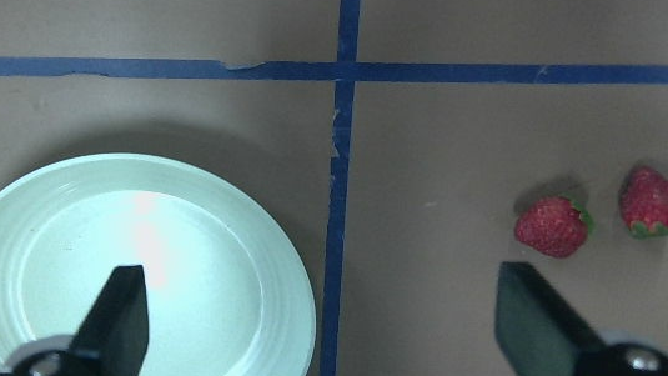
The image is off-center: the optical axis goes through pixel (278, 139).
Relative to the gripper's fingertips, what are the x, y and z of the berry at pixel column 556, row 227? Camera axes x right, y down, z forward; units inches.
Answer:
(5.0, 0.2, 5.3)
